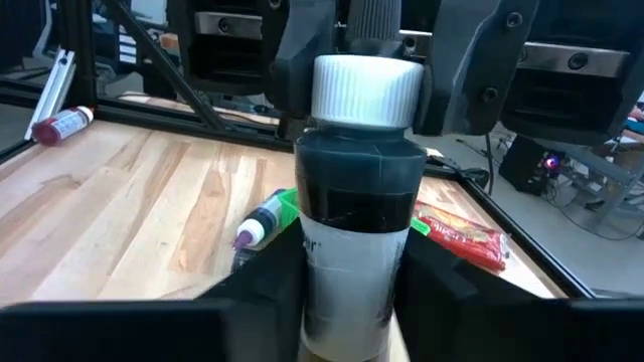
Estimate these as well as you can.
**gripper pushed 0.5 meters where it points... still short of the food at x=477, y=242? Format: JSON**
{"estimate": false}

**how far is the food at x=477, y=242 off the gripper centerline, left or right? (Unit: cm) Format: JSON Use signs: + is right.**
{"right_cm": 20.9}

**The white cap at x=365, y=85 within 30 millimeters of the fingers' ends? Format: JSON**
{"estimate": false}

